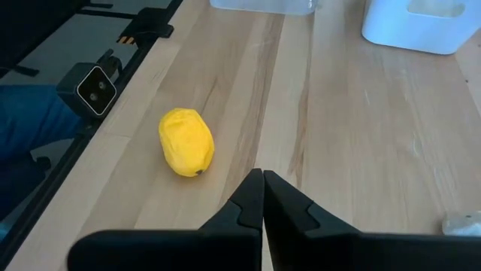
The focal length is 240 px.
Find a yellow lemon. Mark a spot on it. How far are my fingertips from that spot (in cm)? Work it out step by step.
Where the fingertips would meet: pixel (265, 178), depth ≈ 10.9 cm
Yellow lemon: pixel (185, 141), depth ≈ 21.3 cm
Forward = object depth - fingertip depth = 21.3 - 10.9 = 10.4 cm
Right of the fingertips ≈ -6.0 cm
Down from the fingertips ≈ -1.4 cm
Total distance = √(forward² + right² + down²) = √(10.4² + (-6.0)² + (-1.4)²) = 12.1 cm
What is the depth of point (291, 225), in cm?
6.6
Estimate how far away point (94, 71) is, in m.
0.26
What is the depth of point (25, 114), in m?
0.57
